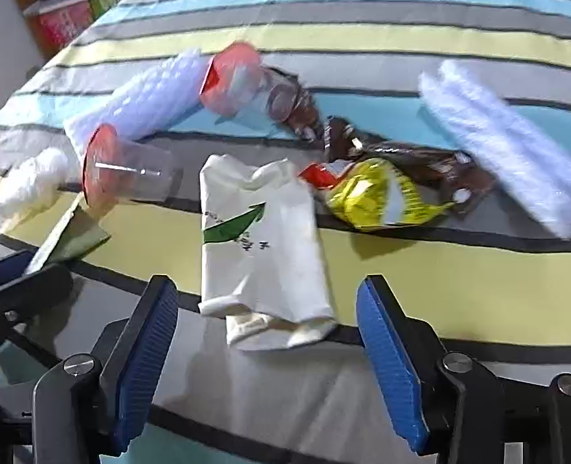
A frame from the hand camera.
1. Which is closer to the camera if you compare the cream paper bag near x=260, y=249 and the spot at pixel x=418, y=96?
cream paper bag near x=260, y=249
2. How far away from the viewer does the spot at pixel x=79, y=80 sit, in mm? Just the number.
332
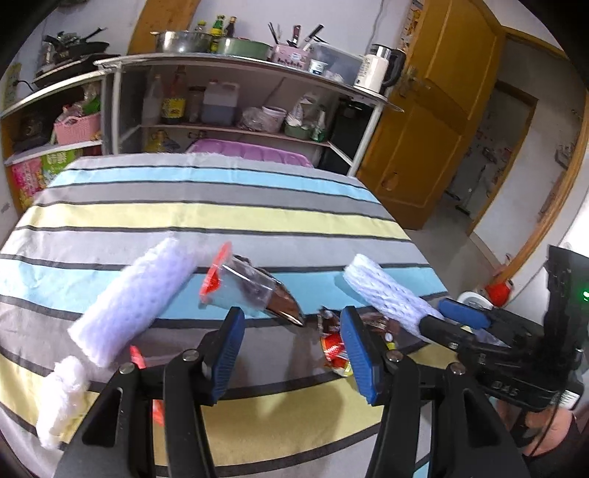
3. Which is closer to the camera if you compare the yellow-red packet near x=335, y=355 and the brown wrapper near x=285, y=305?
yellow-red packet
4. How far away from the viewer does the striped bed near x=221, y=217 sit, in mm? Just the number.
238
